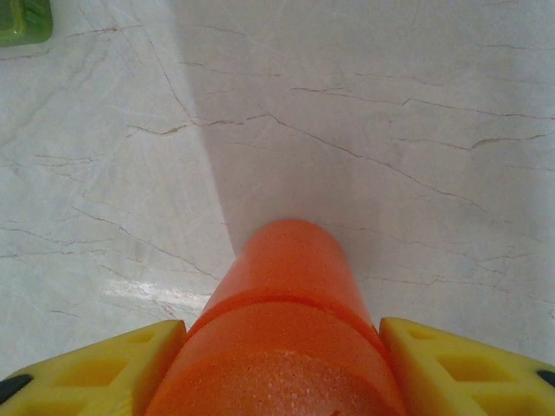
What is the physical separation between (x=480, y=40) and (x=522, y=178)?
0.061 metres

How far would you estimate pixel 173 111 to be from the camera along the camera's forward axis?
159 mm

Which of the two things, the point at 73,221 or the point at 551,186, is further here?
the point at 73,221

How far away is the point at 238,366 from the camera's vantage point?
61mm

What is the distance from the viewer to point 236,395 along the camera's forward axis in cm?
6.1

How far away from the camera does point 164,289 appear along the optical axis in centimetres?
17.3

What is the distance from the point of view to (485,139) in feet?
0.473

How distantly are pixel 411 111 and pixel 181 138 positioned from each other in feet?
0.341

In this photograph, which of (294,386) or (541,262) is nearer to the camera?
(294,386)

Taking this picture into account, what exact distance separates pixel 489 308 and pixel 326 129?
110 millimetres

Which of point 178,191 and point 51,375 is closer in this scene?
point 51,375

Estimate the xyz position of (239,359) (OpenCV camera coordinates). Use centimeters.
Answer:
(-0.6, 2.7, 6.2)

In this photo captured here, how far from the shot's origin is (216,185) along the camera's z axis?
0.161 m

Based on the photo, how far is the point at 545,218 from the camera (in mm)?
146

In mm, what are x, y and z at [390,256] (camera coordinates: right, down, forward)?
(54, 22, 156)

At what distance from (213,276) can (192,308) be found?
2.1 cm

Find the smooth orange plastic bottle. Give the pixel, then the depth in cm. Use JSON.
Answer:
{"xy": [286, 269], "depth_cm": 9.5}

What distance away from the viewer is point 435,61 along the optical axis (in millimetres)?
142
